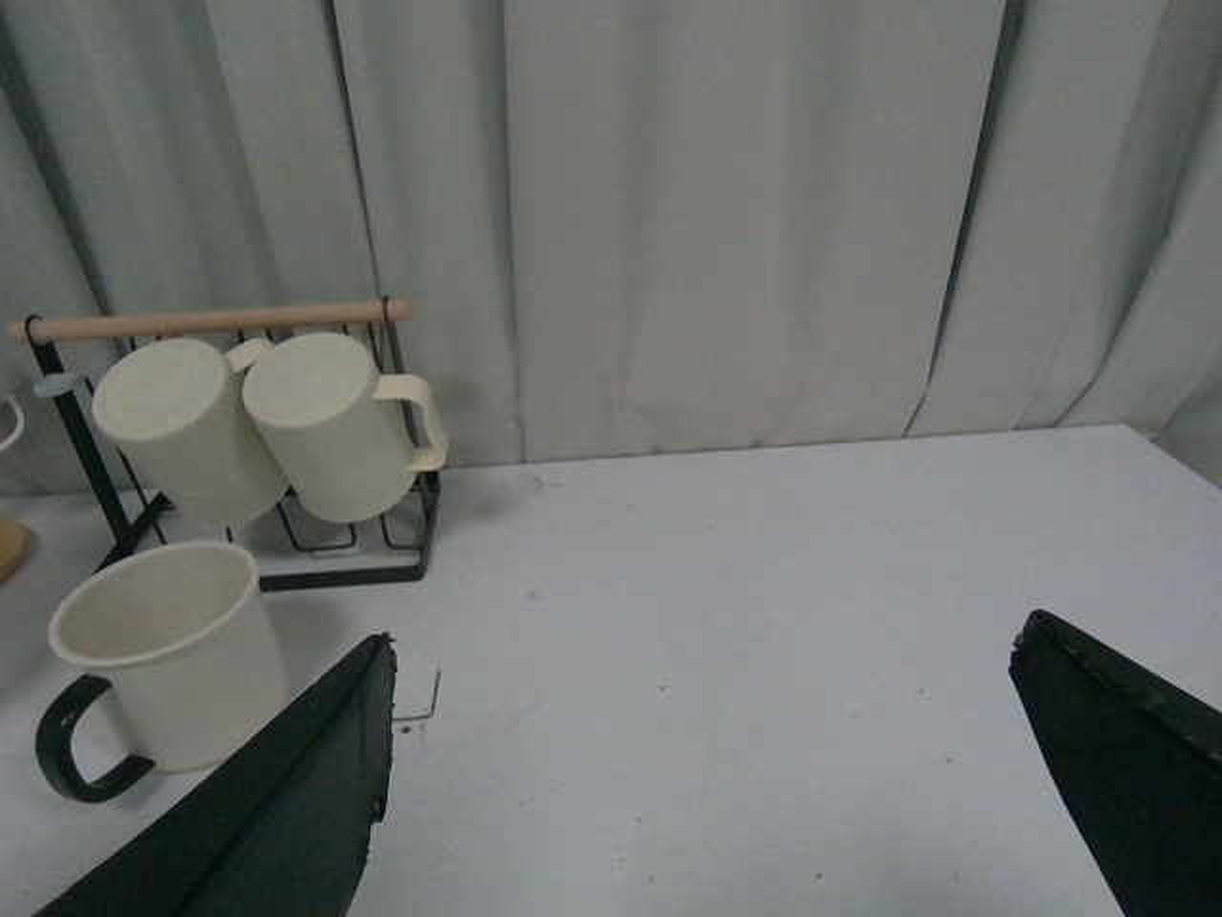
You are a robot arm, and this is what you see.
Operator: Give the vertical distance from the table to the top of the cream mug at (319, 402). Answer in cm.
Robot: 16.7 cm.
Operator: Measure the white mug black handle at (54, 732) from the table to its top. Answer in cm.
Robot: 7.8 cm.
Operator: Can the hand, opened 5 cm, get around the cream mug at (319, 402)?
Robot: Nope.
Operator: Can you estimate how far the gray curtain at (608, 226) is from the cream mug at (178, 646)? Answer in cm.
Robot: 37.0 cm.
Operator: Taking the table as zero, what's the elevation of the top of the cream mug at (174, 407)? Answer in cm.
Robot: 16.8 cm.
